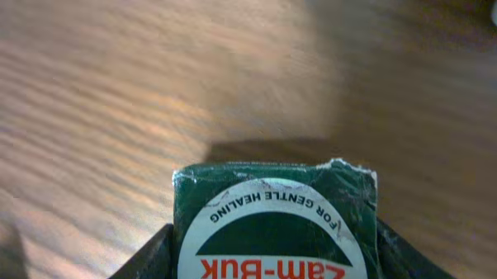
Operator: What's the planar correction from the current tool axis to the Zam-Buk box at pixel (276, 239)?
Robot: 4 mm right, then 23 mm up
